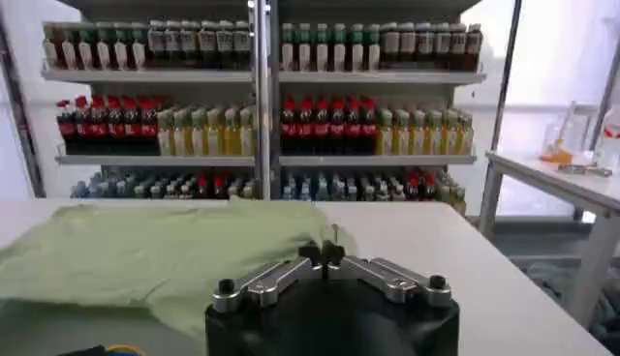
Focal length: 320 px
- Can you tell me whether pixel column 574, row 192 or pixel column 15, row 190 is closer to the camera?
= pixel column 574, row 192
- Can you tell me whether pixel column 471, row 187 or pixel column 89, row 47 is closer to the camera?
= pixel column 89, row 47
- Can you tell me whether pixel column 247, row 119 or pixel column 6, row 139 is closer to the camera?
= pixel column 247, row 119
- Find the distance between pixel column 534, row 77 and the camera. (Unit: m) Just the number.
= 1.97
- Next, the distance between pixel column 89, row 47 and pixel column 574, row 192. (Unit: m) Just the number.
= 1.84
